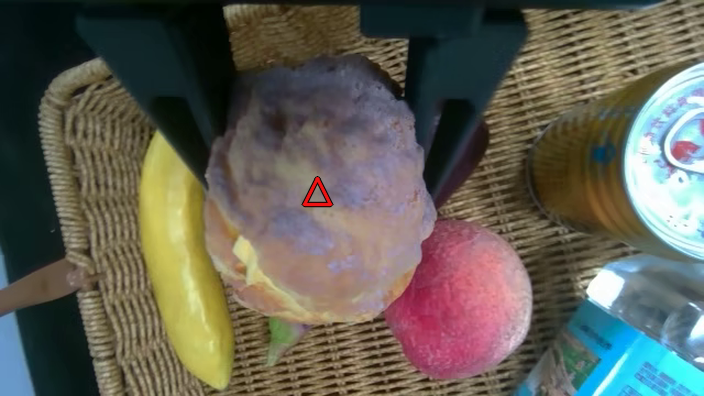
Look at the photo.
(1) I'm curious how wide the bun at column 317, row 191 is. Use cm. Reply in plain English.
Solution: I'd put it at 6.5 centimetres.
